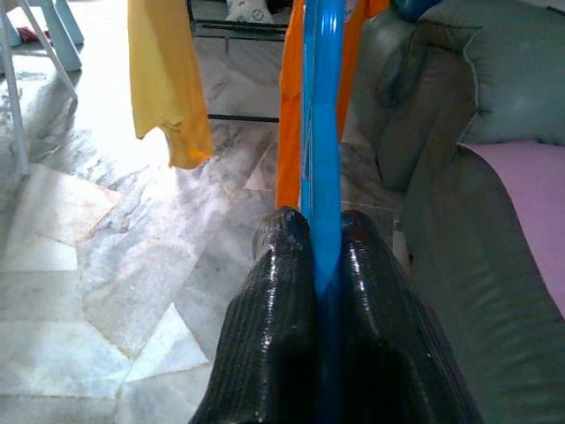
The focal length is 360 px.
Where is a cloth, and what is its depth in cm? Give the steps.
Position in the image: (168, 96)
Opposite edges: (131, 89), (199, 77)
Span in pixels = √((199 − 131)² + (89 − 77)²) = 69 px
Physical span ≈ 14.8 cm
Depth = focal length × physical span / span in pixels = 360 × 14.8 / 69 = 77.2 cm
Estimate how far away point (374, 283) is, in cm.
6.2
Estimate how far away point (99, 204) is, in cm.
100.8
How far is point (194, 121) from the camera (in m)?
0.829
